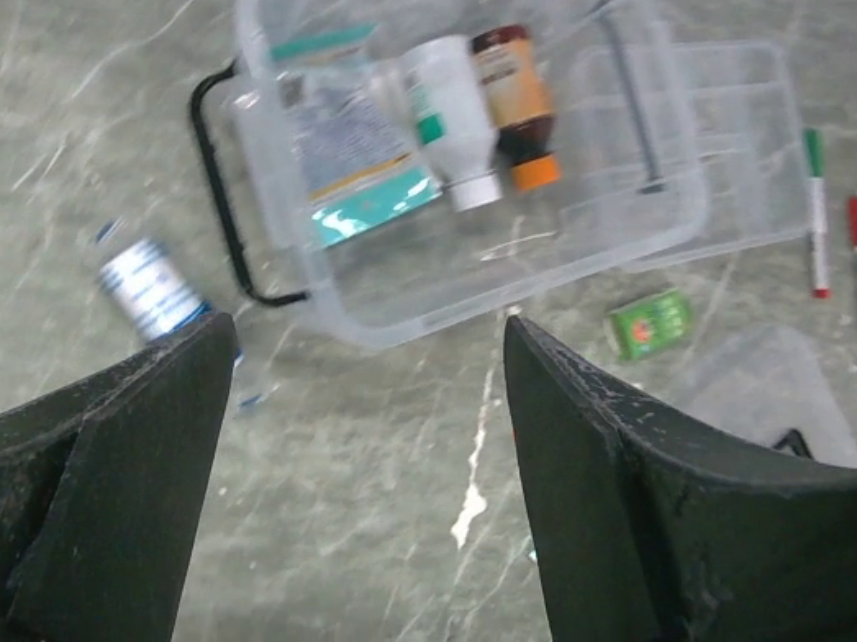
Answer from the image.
Relative to the hand, does the green packet at <648, 323> fall on the left or right?
Right.
Relative to the hand, does the white bottle at <454, 126> fall on the left or right?
Right.
How far forward until the jaws are level with the white bottle at <454, 126>?
Approx. 0.215 metres.
